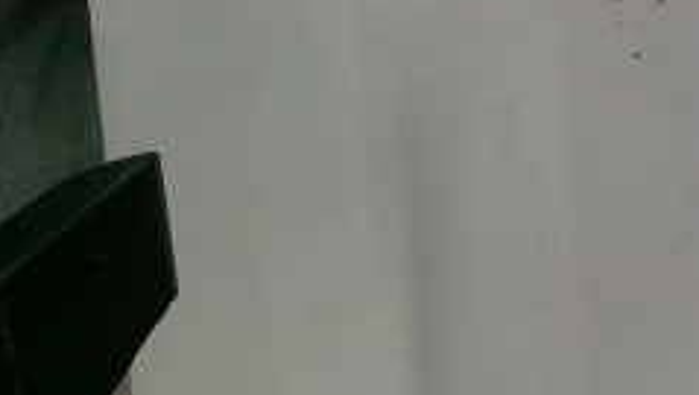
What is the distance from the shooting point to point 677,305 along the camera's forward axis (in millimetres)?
210

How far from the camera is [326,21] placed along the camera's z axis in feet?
0.723

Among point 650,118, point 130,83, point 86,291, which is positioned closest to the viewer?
point 86,291

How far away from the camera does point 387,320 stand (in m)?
0.222

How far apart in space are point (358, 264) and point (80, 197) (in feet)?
0.481

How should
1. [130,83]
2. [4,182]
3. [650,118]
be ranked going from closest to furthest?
[650,118] → [130,83] → [4,182]

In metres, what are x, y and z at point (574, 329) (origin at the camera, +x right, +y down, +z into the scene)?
(0.077, 0.045, 0.214)

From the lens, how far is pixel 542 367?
0.216 metres

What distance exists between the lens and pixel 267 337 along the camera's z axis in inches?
8.95

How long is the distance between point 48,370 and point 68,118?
274 mm

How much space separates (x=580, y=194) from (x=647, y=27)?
63 mm

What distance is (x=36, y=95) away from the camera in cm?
32.0

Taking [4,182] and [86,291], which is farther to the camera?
[4,182]

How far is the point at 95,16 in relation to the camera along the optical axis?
231 millimetres

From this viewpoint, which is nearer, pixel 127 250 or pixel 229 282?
pixel 127 250

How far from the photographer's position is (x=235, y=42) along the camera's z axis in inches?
8.85

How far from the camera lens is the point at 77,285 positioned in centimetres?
7.7

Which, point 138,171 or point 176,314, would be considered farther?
point 176,314

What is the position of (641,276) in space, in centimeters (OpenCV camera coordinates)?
(10.0, 2.7, 21.1)

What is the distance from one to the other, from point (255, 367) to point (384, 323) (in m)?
0.046

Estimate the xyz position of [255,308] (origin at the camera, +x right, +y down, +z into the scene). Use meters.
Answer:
(-0.031, 0.037, 0.227)

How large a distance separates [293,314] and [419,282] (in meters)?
0.044

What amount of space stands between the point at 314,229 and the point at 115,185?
5.55 inches
